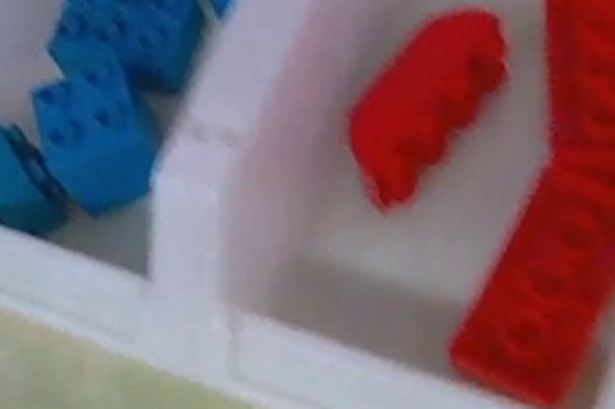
> Scanning the image like a line of Arabic text, which would you come to first, the dark blue lego brick at <98, 128> or the curved red lego at <448, 66>?
The curved red lego.
> An arrow in the image starts at the dark blue lego brick at <98, 128> and ends at the curved red lego at <448, 66>. Ignoring vertical movement, which way does it point, left or right?
Right.
> When a scanner sweeps this picture from top to bottom, does it reach the dark blue lego brick at <98, 128> later than the curved red lego at <448, 66>?
Yes.
